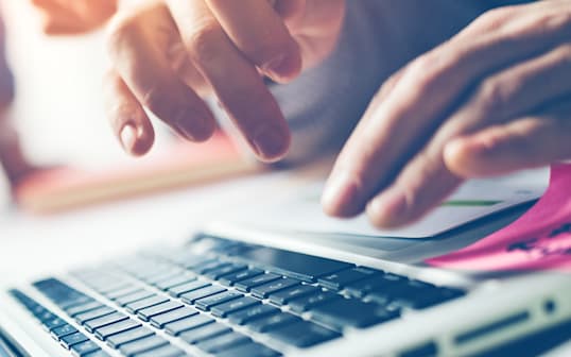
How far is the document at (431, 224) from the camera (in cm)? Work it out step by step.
Edge pixels: (241, 219), (543, 193)
True size ≈ 21.1 cm
Size in the image = √((543 - 241)² + (219 - 193)²) = 303 px
Focal length ≈ 690 px
Distance = focal length · true size / size in the image = 690 · 21.1 / 303 = 48.0 cm
